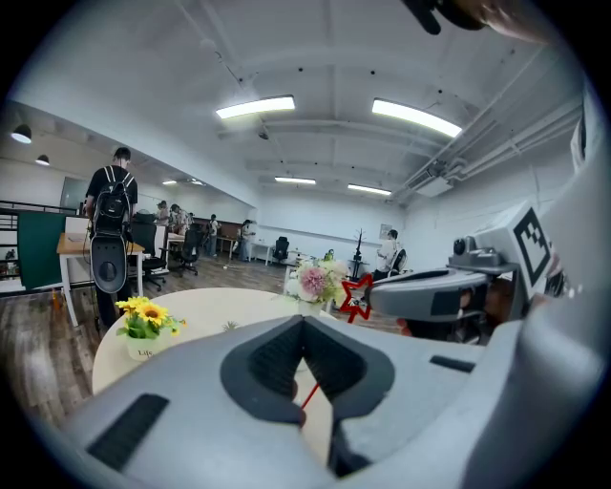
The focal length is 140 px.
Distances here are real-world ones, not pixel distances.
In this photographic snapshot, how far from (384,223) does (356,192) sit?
4.689 ft

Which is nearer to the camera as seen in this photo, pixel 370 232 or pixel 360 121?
pixel 360 121

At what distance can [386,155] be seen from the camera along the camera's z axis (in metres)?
2.774

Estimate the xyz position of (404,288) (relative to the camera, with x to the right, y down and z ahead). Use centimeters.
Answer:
(7.7, 3.4, 9.5)

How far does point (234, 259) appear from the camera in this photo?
14.988 feet

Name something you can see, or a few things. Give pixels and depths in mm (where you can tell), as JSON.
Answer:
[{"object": "pink bouquet", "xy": [313, 281], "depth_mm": 321}, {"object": "star stick", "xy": [356, 296]}, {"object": "round table", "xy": [220, 309], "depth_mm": 602}]

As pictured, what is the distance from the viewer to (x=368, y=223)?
4655 millimetres

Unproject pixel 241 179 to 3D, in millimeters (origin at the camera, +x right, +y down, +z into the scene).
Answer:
(-1956, -2013, 3998)

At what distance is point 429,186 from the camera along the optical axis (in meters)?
2.601

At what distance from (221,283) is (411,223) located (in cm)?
559.5

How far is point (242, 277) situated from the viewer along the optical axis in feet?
10.399

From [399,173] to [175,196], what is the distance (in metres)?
7.446

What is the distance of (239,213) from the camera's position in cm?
460.9

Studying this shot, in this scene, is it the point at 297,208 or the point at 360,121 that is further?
the point at 297,208

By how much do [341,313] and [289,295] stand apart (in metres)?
2.250

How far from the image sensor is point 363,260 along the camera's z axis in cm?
468.6

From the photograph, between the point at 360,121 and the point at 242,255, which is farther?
the point at 242,255

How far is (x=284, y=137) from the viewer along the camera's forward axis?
2838 mm
